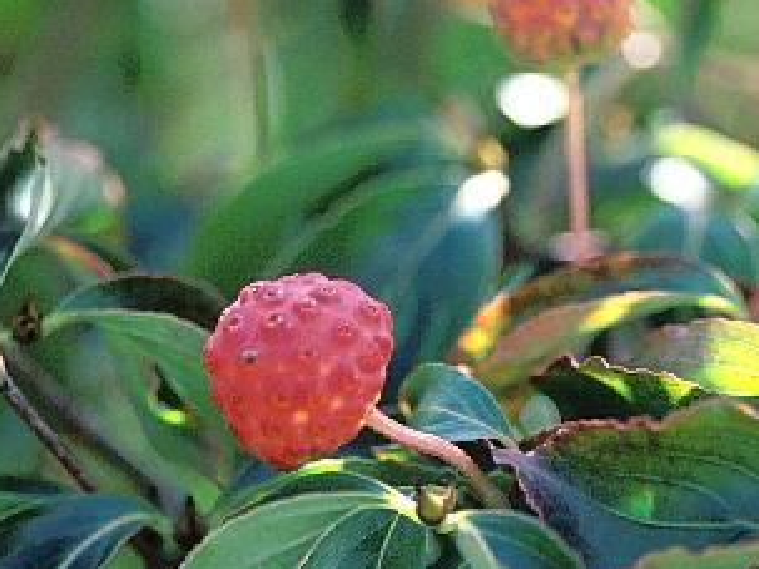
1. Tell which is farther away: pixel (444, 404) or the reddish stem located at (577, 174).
The reddish stem located at (577, 174), it's more distant.
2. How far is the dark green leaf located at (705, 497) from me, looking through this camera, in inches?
That's 13.8 in.
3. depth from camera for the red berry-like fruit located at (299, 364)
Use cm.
Approximately 35.8 cm.
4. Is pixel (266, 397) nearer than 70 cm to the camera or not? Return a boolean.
true
